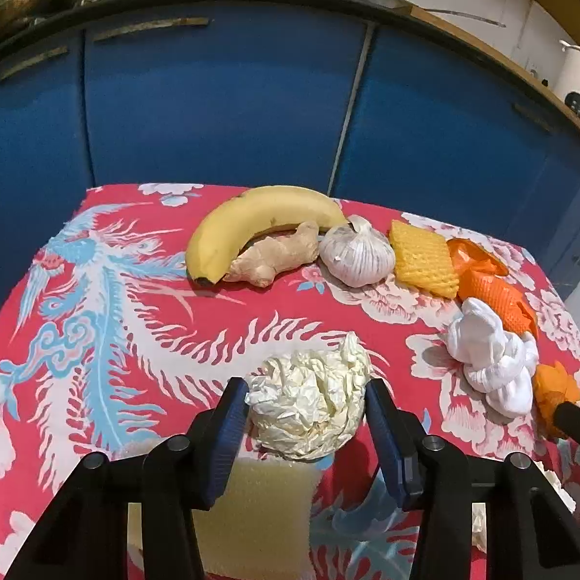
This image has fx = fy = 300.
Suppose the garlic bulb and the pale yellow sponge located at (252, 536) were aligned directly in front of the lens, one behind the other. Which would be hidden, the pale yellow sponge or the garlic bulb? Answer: the garlic bulb
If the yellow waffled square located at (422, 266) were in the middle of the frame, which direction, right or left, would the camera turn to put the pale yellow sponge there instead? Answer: left
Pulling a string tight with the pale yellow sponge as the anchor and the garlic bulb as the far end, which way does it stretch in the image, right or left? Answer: right
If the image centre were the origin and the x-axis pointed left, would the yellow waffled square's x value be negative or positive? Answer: negative
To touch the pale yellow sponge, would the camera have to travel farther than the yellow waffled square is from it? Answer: no
